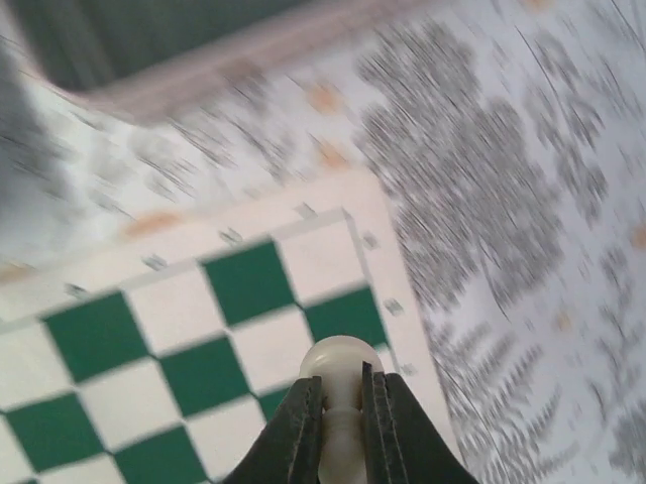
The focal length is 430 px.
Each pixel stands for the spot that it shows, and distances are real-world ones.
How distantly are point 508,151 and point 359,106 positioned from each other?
0.080m

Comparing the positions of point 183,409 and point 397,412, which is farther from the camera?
point 183,409

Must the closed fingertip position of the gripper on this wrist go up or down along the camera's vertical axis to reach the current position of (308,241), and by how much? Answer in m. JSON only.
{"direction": "up", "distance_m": 0.035}

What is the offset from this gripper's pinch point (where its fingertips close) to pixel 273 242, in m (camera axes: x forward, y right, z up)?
(0.115, -0.030, 0.034)

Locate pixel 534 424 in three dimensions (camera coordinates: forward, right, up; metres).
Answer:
(0.247, 0.124, -0.107)

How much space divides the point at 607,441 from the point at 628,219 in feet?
0.449

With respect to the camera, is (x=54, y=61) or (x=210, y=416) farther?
(x=210, y=416)

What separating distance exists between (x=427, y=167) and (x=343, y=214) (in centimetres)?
4.8

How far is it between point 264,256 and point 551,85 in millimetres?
169

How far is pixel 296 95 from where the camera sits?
20.1 centimetres

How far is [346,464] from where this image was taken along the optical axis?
0.082m

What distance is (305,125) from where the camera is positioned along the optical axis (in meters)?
0.204

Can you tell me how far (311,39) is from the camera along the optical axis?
0.198 meters

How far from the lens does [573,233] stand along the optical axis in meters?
0.230

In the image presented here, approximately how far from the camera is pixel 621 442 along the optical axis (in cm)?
25.7

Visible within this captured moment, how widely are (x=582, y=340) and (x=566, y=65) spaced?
0.497 feet

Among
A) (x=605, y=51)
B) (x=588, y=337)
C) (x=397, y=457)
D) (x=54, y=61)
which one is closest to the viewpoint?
(x=397, y=457)

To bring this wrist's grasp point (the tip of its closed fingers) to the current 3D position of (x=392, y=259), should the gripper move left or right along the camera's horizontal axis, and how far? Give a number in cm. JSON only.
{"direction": "right", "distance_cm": 2.9}

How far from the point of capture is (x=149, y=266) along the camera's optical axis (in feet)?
0.671

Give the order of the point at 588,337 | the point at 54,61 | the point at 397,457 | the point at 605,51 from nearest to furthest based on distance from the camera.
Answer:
1. the point at 397,457
2. the point at 54,61
3. the point at 605,51
4. the point at 588,337

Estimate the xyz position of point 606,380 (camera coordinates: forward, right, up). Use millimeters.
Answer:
(248, 169, -83)

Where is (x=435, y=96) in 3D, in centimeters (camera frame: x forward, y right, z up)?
(20.9, 5.5, 7.1)

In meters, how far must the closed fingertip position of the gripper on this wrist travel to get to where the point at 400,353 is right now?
0.139

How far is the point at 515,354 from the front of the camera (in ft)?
0.779

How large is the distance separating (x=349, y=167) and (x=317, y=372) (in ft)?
0.430

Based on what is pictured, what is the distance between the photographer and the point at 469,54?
208 mm

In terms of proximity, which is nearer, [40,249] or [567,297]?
[40,249]
